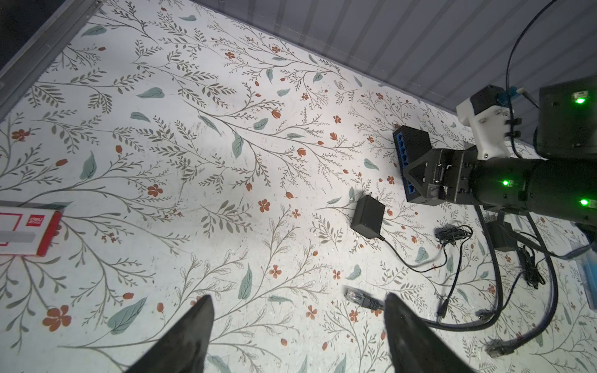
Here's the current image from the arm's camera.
To get my fingers lined up with the plug at (353, 296), which way and how far do I move sideways (inches)? Digits only. Use signs: + is right. 2.9
How far forward is the plug at (353, 296), measured from the fingertips along where the gripper points (inches)? Digits only. 4.8
